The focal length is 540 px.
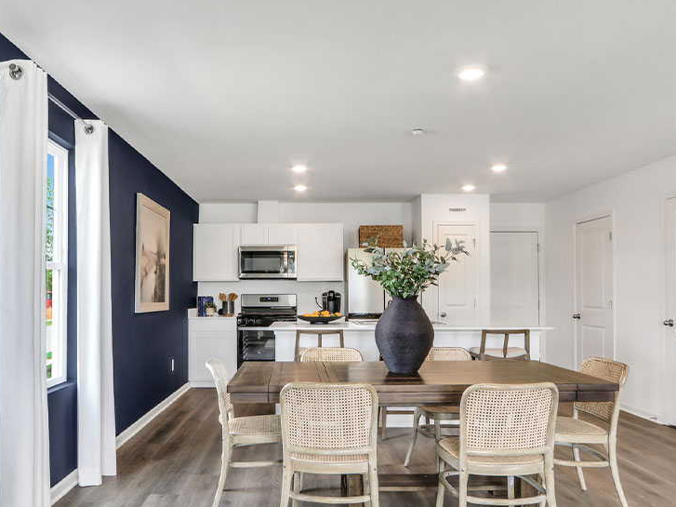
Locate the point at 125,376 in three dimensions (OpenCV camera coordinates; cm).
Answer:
(-171, 99, 421)

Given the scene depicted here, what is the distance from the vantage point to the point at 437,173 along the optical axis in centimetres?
555

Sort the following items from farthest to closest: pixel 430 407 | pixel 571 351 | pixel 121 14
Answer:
pixel 571 351
pixel 430 407
pixel 121 14

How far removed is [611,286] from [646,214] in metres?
0.89

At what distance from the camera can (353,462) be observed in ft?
7.66

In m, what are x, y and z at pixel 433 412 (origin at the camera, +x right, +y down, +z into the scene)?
(0.56, 0.95, 3.21)

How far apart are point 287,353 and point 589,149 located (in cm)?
307

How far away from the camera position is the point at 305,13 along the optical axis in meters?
2.31

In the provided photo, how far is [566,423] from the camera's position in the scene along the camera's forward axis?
9.96 feet

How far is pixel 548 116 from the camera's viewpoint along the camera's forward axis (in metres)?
3.75

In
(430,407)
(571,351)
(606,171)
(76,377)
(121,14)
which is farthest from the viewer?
(571,351)

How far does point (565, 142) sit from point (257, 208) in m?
4.00

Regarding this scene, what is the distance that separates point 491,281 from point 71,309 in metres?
5.46

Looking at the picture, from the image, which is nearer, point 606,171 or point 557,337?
point 606,171

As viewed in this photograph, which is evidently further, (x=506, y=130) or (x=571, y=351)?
(x=571, y=351)

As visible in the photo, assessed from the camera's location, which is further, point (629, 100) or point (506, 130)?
point (506, 130)

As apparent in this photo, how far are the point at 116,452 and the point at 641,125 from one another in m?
4.45

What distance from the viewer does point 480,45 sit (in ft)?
8.72

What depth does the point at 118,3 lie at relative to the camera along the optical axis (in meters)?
2.17

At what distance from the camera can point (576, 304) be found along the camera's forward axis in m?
6.52

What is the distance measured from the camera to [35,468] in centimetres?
240

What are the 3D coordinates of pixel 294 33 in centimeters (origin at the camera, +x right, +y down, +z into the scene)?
(-20, -100, 250)

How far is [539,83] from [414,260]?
1209 millimetres
